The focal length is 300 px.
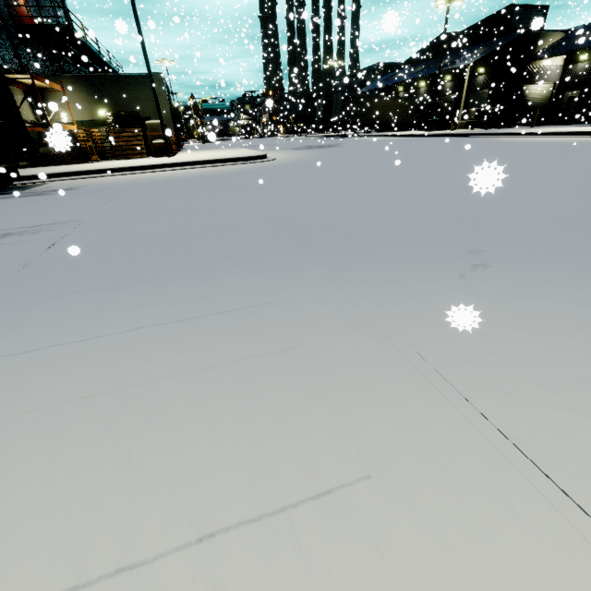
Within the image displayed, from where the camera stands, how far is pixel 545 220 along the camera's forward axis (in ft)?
11.9

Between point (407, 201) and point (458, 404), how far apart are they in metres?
4.19

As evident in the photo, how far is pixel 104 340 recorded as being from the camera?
1942 mm

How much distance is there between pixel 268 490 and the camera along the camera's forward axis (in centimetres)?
107

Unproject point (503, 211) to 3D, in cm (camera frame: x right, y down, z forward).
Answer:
(286, -116, 406)

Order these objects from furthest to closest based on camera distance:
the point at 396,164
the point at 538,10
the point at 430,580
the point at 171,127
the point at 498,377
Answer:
the point at 538,10
the point at 171,127
the point at 396,164
the point at 498,377
the point at 430,580

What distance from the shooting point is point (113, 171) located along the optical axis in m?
11.9

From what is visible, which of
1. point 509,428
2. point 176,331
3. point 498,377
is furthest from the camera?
point 176,331

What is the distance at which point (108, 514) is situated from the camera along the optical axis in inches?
40.7

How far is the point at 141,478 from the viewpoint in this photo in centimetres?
114

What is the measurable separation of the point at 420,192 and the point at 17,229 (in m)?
6.93

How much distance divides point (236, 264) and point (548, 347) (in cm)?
244

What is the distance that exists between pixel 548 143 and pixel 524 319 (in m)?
16.1

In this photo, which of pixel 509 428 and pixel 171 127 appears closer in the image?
pixel 509 428

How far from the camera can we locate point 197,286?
2568mm

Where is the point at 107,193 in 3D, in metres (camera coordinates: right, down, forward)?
(-4.91, -2.66, 7.71)

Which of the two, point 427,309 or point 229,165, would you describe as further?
point 229,165

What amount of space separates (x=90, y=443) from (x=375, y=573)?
1.21m

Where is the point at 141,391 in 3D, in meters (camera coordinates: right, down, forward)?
(-0.80, 0.50, 1.53)

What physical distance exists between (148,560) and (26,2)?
34.8 m

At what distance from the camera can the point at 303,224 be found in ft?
13.3

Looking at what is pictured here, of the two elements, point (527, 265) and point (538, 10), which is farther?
point (538, 10)

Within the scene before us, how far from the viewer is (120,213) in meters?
5.40
